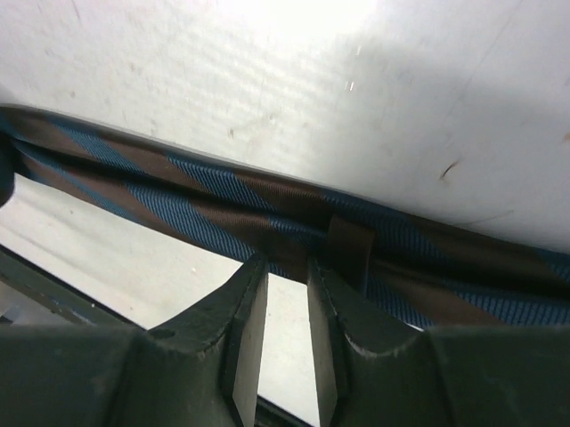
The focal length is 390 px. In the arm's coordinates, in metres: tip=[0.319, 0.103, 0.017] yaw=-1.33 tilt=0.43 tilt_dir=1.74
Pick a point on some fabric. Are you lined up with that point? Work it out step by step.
Fabric: at (451, 276)
Spot straight below the gripper: (287, 260)
Gap right in the picture ~ 0.055 m
Gap up in the picture ~ 0.024 m (as if seen from straight overhead; perspective puts the point's pixel below the landing spot)
Picture right, in the arm's axes = (cos(yaw), sin(yaw)) = (cos(-1.33), sin(-1.33)) = (0.238, -0.971)
Picture up, in the arm's axes = (-sin(yaw), cos(yaw)) = (0.971, 0.238)
Move = gap right * picture right + gap up * picture up = 0.055 * (0.238, -0.971) + 0.024 * (0.971, 0.238) = (0.036, -0.048) m
Goal = tip + move = (0.319, 0.103) + (0.036, -0.048) = (0.355, 0.055) m
Distance to move = sqrt(0.036**2 + (-0.048)**2) = 0.060 m
Lined up (within 0.02 m)? 0.060 >= 0.02, so no
